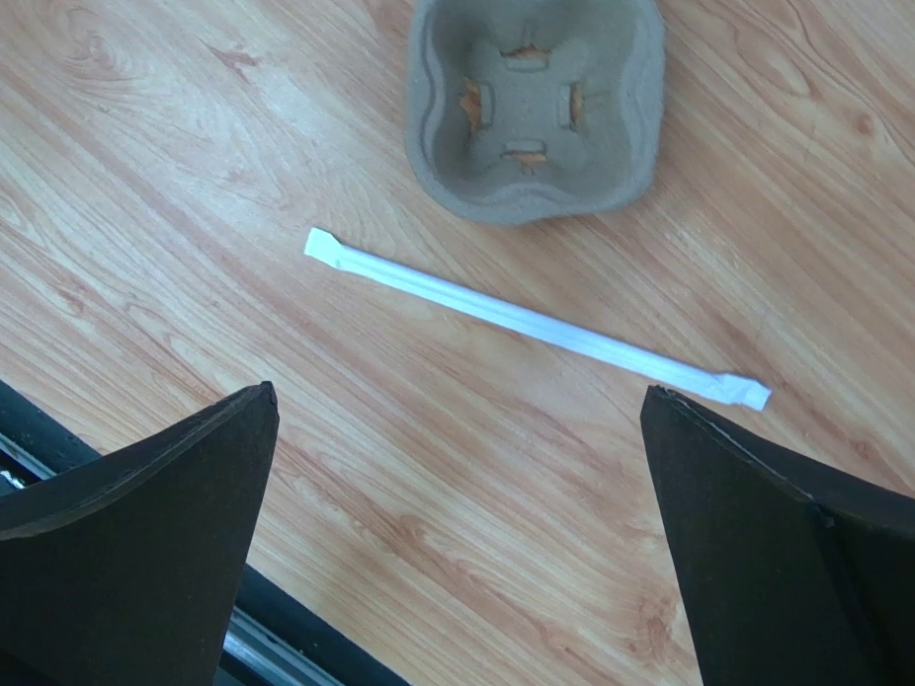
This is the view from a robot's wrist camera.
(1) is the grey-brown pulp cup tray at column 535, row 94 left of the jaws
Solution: No.
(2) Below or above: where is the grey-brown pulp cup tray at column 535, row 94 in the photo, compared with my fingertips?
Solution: Above.
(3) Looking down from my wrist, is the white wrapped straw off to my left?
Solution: No.
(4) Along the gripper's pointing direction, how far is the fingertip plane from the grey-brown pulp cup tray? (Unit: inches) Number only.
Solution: 7.4
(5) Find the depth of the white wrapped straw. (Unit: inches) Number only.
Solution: 12.3
